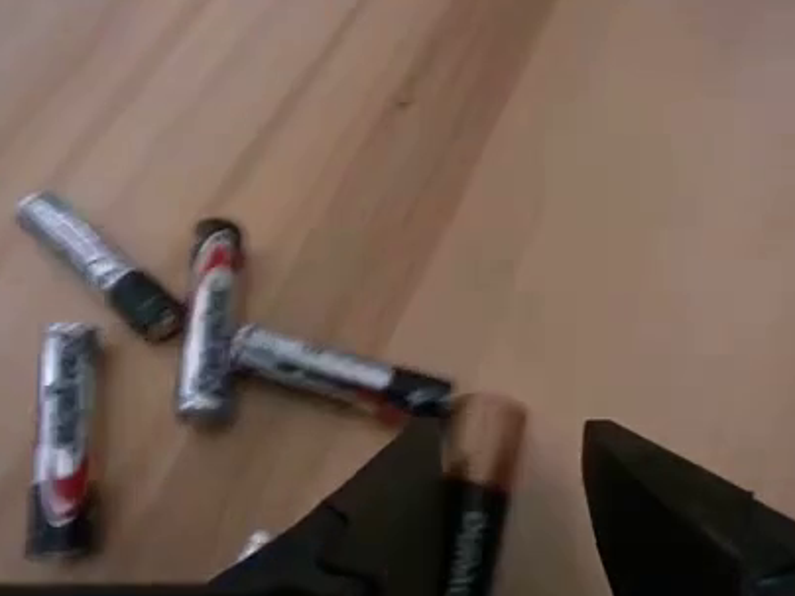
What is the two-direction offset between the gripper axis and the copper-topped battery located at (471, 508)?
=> Left 0.7 centimetres, down 0.6 centimetres
